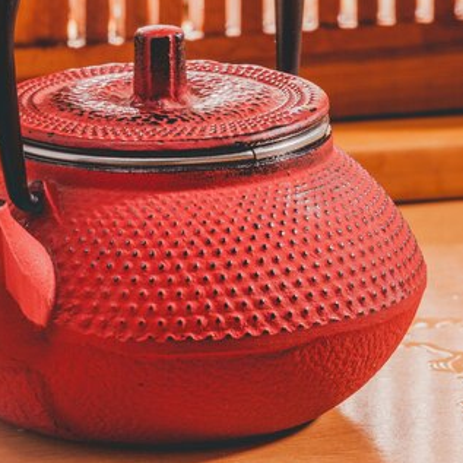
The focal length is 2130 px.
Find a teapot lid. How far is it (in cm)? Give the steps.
Location: (168, 104)
Opposite edges: (19, 104), (326, 104)
Span in pixels = 326 - 19 = 307 px
Actual span ≈ 7.7 cm
Distance = focal length · actual span / span in pixels = 2130 · 7.7 / 307 = 53.4 cm
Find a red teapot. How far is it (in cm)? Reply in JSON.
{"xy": [158, 224], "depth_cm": 50.7}
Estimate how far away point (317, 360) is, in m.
0.511
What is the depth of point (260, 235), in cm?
51.0
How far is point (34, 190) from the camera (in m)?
0.518
